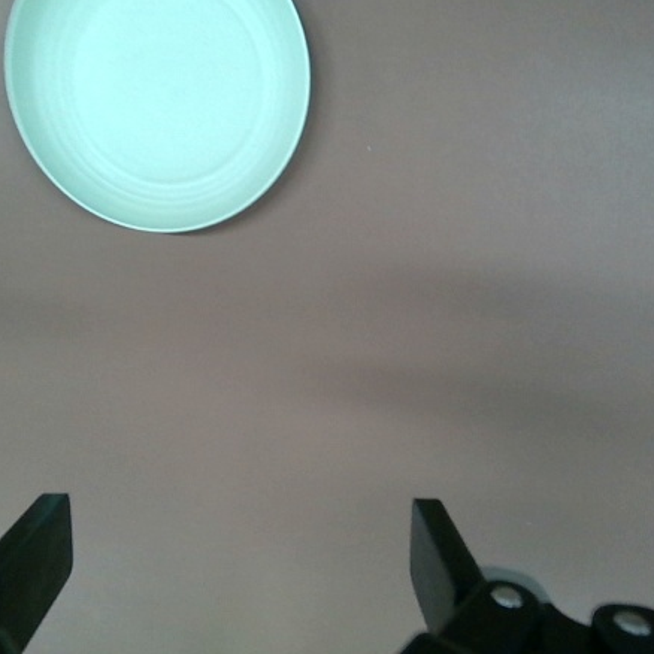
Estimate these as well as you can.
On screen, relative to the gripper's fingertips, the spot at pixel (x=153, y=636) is lower.
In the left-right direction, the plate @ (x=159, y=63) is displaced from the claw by 8.4 centimeters to the left.
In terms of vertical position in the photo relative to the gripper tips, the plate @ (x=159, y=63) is further up.
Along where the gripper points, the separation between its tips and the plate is 31.0 centimeters.
